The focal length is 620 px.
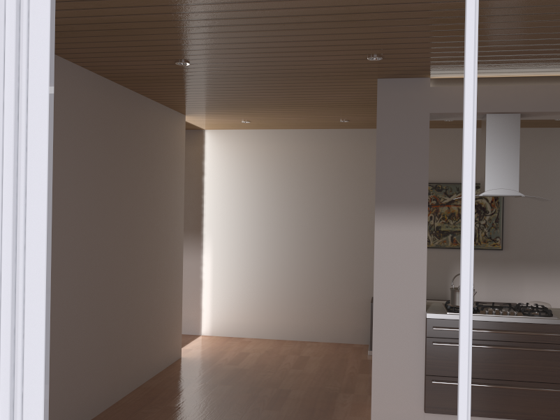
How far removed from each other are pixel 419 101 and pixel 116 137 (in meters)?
2.48

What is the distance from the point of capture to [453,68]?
442 cm

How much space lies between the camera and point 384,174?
4.81 m

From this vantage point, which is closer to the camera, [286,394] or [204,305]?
[286,394]

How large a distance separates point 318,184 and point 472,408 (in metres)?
3.83

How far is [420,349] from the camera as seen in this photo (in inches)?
187

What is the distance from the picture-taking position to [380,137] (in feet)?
15.8

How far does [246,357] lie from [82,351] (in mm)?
2612

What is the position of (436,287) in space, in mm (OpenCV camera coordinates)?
(1920, 945, 7587)

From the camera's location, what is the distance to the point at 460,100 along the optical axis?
4.71 metres

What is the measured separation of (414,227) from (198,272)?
13.2ft

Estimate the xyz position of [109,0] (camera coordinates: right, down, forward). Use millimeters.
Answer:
(-850, -1049, 3098)

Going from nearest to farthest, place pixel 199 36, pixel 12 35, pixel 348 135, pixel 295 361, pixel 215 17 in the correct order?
pixel 12 35 < pixel 215 17 < pixel 199 36 < pixel 295 361 < pixel 348 135

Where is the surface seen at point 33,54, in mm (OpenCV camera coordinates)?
(-632, -401, 1591)

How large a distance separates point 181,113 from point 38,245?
5.31 m

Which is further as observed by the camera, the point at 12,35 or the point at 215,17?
the point at 215,17

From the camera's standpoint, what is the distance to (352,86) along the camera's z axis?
5.15 m

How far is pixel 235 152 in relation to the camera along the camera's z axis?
26.4ft

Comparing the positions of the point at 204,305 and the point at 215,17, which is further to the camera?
the point at 204,305

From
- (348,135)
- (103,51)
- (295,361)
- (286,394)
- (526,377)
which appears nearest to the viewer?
(103,51)

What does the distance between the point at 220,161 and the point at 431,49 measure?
4.52 metres

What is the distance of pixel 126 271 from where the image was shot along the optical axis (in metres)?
5.41

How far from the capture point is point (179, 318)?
22.3 feet
